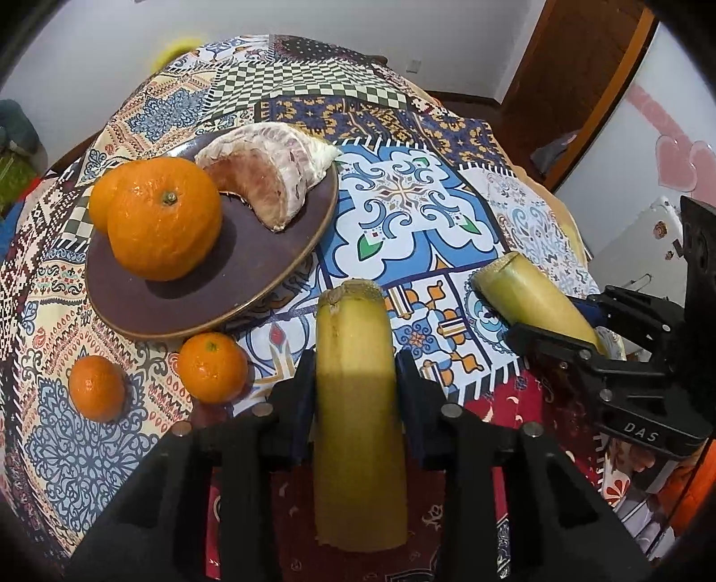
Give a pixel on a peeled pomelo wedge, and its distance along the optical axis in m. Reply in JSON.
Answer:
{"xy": [269, 179], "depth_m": 0.143}

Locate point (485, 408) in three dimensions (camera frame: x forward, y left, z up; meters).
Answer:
(0.120, -0.064, -0.060)

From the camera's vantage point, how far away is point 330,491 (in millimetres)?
80

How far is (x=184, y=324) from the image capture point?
0.114m

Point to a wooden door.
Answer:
[577,67]

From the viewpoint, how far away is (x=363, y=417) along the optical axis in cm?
9.1

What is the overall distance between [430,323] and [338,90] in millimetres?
289

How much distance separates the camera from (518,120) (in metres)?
1.481

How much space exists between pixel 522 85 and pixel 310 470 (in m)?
2.286

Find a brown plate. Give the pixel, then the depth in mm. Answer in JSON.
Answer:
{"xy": [224, 278], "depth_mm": 139}

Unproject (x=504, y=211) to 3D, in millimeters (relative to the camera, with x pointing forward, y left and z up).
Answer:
(207, -125, 67)

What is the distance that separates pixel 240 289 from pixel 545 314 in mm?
163

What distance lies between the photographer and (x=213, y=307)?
124 millimetres

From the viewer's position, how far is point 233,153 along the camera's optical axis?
0.485ft

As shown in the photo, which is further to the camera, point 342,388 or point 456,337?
point 456,337

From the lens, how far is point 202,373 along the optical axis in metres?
0.097

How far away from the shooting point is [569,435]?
0.365 feet

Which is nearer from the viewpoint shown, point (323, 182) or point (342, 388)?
point (342, 388)

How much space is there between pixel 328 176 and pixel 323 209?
31mm

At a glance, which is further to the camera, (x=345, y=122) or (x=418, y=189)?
(x=345, y=122)
